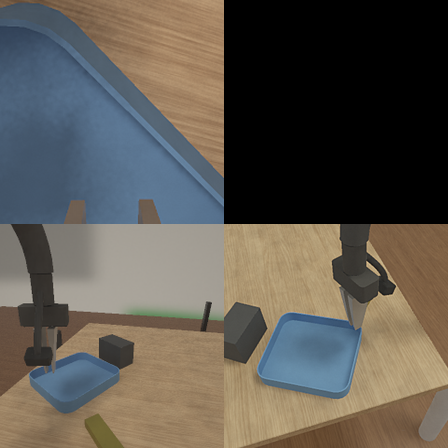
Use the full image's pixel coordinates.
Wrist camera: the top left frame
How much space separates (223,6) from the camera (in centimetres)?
16.6

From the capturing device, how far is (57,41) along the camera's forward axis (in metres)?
0.136

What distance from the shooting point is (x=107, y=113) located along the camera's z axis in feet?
0.621

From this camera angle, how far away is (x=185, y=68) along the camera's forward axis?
18.1 centimetres

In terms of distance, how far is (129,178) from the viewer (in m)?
0.211

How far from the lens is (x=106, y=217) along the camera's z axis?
0.741ft

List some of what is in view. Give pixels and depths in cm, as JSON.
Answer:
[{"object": "tray", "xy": [19, 171], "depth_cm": 20.6}]
